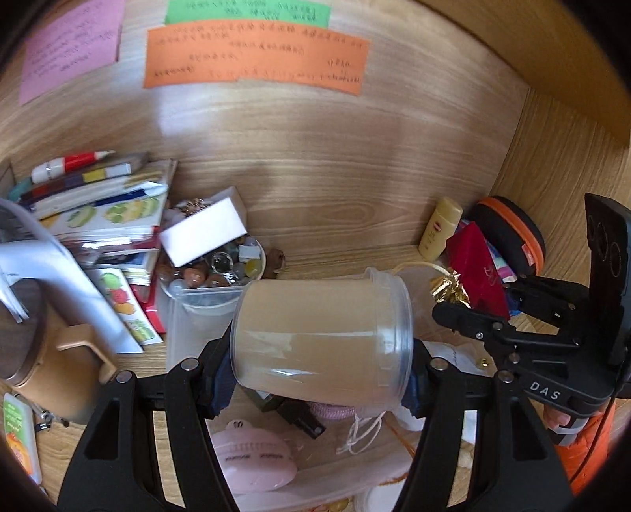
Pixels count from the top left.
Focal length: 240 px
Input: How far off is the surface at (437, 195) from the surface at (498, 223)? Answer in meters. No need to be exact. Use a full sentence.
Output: The segment joining the surface at (498, 223) and the surface at (437, 195) has a length of 0.11 metres.
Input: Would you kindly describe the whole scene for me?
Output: A black gripper is holding a translucent plastic container with beige contents over a cluttered wood-grain surface. Around it are a brown mug, pens, booklets, a bowl of small trinkets and a pink item in a clear tray. Pink, green and orange paper notes are stuck on the wooden panel behind.
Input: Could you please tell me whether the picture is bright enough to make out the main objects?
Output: Yes, the scene is lit well enough to make out the main objects clearly.
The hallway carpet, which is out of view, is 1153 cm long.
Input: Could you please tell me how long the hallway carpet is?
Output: The hallway carpet is 1153 cm long.
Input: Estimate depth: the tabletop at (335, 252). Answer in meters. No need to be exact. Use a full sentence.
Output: The tabletop at (335, 252) is at a depth of 0.35 metres.
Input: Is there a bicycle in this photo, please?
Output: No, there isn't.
